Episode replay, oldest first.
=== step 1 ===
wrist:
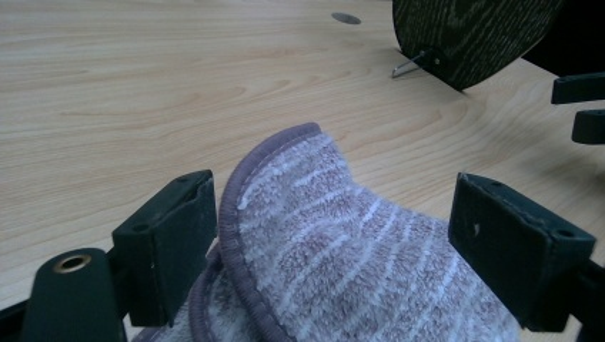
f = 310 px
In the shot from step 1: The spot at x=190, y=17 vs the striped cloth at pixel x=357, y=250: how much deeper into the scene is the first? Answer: 20.6 centimetres
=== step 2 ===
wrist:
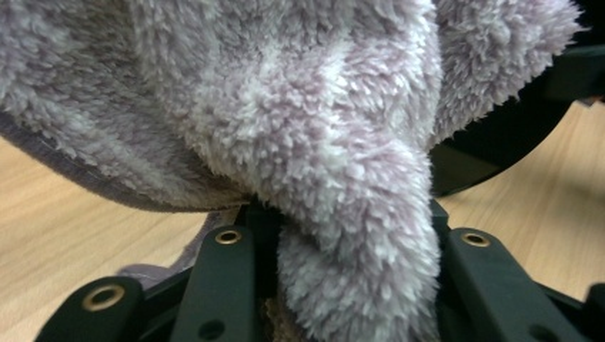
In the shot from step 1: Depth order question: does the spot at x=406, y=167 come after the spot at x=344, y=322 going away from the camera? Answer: yes
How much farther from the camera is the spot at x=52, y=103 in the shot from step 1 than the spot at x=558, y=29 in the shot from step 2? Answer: 15.2 centimetres
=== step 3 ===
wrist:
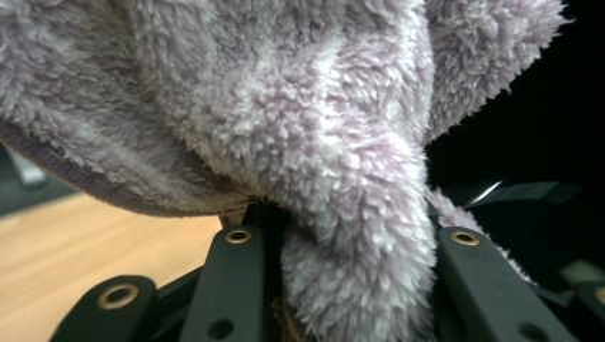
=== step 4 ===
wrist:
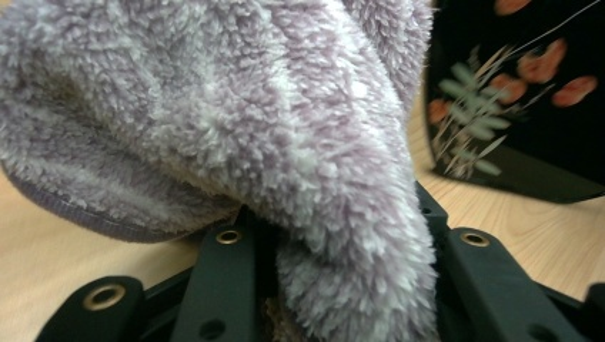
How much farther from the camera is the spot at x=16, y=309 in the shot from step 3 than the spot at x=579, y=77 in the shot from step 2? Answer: 9.9 centimetres
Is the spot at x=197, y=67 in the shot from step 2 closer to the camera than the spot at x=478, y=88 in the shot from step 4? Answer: yes
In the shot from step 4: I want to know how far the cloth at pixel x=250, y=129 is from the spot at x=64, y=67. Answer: 4.3 centimetres
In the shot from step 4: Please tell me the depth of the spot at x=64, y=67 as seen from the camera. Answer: 6.6 centimetres
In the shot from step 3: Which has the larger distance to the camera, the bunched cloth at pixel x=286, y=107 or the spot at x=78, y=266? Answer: the spot at x=78, y=266
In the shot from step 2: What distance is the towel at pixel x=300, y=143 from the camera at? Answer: 6.1 centimetres
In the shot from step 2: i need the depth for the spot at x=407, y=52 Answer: 6.6 centimetres
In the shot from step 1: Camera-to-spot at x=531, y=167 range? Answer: 28.5 centimetres
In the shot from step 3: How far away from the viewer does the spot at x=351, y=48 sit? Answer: 6.9 centimetres
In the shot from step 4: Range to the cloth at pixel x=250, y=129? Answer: 6.4 centimetres
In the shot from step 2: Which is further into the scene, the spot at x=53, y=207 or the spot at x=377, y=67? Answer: the spot at x=53, y=207
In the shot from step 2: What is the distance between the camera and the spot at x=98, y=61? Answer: 6.9 centimetres
